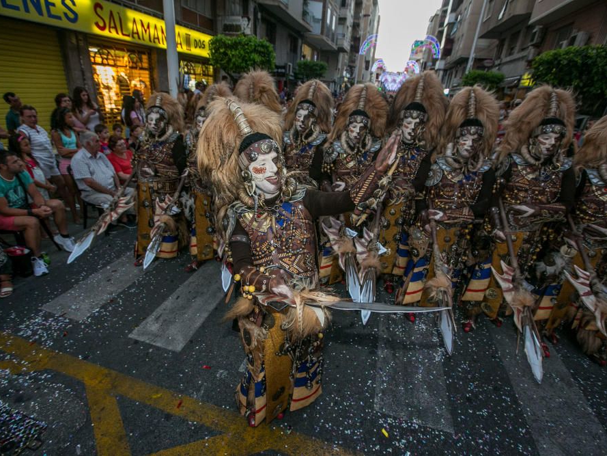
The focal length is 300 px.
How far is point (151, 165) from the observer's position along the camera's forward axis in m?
4.29

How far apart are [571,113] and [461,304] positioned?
8.75 feet

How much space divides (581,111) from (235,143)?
1368cm

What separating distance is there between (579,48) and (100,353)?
1232 centimetres

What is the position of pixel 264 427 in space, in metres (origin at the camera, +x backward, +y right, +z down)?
(-2.59, -0.34, 1.72)

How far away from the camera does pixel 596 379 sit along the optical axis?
3.29 m

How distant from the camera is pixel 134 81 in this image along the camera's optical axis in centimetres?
1217

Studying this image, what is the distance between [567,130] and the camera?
3457mm

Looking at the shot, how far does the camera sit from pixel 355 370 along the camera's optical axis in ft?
10.5

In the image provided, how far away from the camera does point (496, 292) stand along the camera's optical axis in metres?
3.78

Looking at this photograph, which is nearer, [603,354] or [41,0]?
[603,354]

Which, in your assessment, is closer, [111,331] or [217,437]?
[217,437]

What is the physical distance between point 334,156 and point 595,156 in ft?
9.85

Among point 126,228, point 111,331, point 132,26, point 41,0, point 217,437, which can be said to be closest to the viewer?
point 217,437

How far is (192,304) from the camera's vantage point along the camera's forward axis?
4.05 meters

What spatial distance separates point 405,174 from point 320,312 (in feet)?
8.58

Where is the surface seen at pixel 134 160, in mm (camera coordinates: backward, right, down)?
(-4506, -2548, -1015)

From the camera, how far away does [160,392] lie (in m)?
2.80

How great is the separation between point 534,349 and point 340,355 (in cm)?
189

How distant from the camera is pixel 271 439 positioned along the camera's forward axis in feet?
8.17

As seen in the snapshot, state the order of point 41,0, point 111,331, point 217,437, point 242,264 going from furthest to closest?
point 41,0 → point 111,331 → point 217,437 → point 242,264

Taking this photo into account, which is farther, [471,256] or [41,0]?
[41,0]

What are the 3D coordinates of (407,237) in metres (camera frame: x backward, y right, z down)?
(-4.19, 1.44, 0.13)
